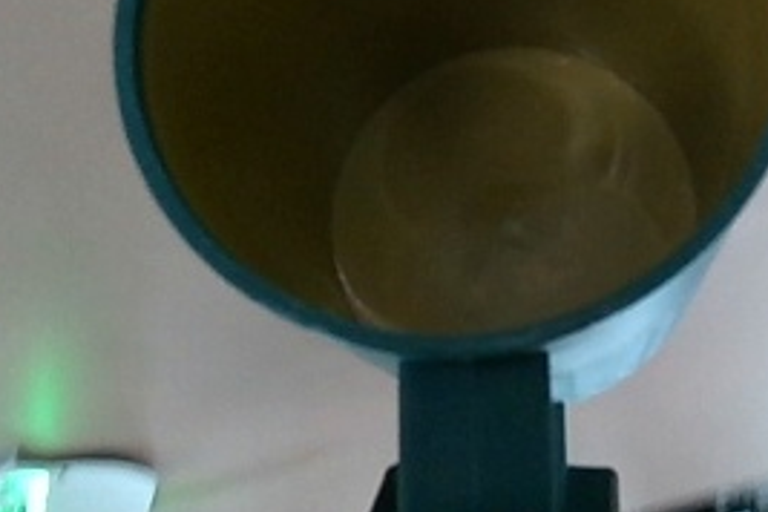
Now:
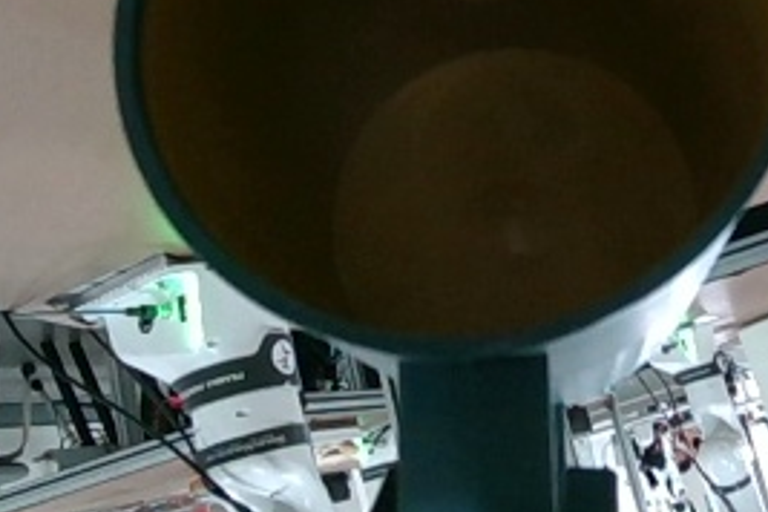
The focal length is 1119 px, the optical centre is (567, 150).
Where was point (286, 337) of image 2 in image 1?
out of view
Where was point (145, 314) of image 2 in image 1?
out of view
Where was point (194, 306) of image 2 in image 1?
out of view
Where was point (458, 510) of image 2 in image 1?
moved
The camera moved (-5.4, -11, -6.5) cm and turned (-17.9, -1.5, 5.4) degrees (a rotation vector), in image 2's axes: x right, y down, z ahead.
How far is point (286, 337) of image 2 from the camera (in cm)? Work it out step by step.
In image 1: out of view, so can't triangulate
Depth ≈ 117.2 cm
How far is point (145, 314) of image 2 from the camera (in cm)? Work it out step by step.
In image 1: out of view, so can't triangulate
Depth ≈ 114.2 cm
